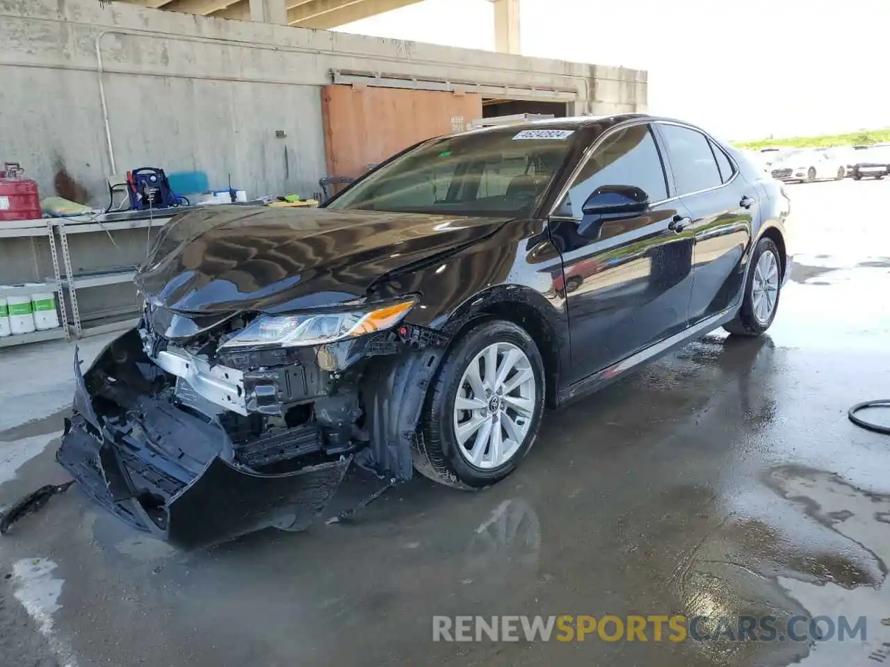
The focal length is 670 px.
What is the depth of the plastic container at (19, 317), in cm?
558.6
